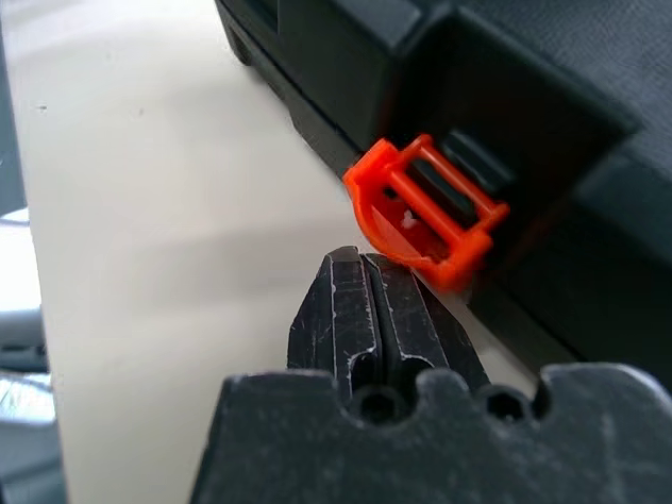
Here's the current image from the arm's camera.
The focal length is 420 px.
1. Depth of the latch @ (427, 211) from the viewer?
7.6 cm.
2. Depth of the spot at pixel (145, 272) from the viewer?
11.4 cm.
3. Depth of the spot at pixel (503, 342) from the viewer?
9.6 cm.
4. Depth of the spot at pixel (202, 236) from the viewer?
11.9 cm.
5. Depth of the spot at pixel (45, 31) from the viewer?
15.8 cm.
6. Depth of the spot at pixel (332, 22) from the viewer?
7.7 cm.
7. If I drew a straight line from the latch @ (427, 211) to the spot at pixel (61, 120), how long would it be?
12.9 cm.
